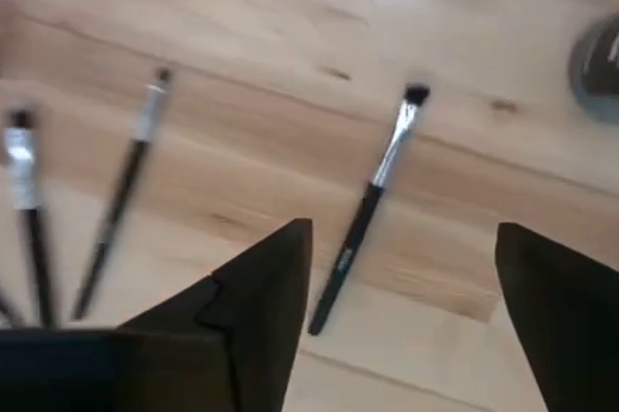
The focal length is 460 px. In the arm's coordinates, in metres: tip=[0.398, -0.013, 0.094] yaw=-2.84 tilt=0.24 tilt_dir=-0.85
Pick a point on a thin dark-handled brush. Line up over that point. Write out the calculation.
Thin dark-handled brush: pixel (366, 207)
Going straight down, the gripper lands at: (410, 168)
Error right in the picture ≈ -0.020 m
Error up in the picture ≈ -0.019 m
Picture right, in the arm's axes = (cos(yaw), sin(yaw)) = (cos(-2.84), sin(-2.84)) = (-0.955, -0.297)
Picture up, in the arm's axes = (-sin(yaw), cos(yaw)) = (0.297, -0.955)
Move = error right × picture right + error up × picture up = -0.020 × (-0.955, -0.297) + (-0.019) × (0.297, -0.955) = (0.013, 0.024) m
Goal = tip + move = (0.398, -0.013) + (0.013, 0.024) = (0.411, 0.011) m
Distance to move = √(0.013² + 0.024²) = 0.027 m
Lined up already (within 0.02 m)? 0.027 ≥ 0.02, so no
